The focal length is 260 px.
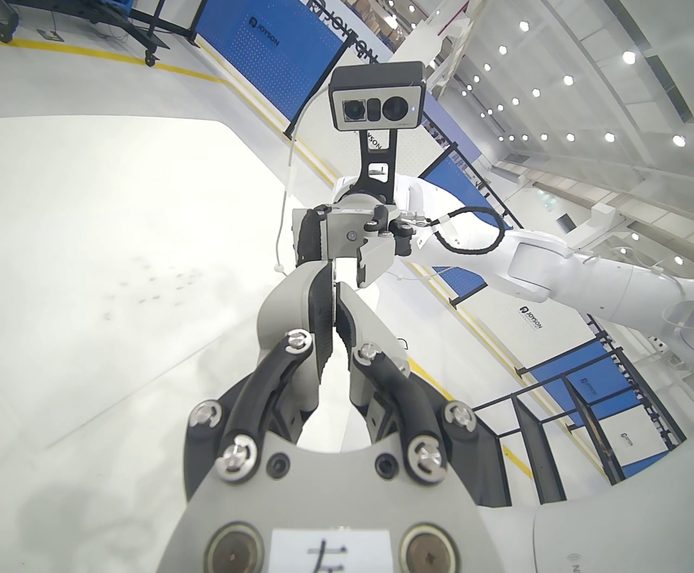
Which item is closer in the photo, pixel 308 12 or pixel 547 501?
pixel 547 501

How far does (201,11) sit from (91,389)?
3.950 meters

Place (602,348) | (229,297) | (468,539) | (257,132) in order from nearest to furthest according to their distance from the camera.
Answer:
(468,539), (229,297), (257,132), (602,348)

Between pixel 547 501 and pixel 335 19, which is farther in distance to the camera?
pixel 335 19

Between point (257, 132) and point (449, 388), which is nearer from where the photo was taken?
point (449, 388)

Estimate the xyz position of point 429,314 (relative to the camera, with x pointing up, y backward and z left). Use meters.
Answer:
(-0.306, -2.841, -1.006)

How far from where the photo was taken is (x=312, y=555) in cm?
4.9

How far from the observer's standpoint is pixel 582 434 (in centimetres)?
445.4

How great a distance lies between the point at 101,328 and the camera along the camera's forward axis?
9.26 inches

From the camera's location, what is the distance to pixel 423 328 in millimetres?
2557

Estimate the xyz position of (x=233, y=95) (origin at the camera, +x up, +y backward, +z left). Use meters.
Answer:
(1.961, -2.576, 1.069)

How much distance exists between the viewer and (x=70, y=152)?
30.1 centimetres

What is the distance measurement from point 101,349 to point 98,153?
281 millimetres

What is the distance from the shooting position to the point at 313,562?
0.159 ft

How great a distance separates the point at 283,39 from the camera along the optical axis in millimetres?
2451

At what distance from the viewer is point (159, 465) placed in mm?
213

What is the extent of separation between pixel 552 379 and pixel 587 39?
18.212 ft

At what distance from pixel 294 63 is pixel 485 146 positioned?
19.413 ft

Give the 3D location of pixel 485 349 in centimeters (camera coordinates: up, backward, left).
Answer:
(-83.5, -337.7, -195.6)

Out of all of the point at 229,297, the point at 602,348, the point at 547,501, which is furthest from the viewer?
the point at 602,348

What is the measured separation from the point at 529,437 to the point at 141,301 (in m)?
2.213

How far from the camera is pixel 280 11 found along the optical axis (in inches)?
91.79

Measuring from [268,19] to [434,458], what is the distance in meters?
3.622
